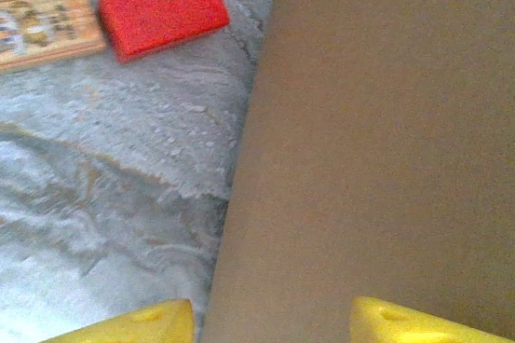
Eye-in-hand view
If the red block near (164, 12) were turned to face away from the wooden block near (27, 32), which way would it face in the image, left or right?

right

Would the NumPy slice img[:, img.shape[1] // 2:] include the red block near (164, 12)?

no

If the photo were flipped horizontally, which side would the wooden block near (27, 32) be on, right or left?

right

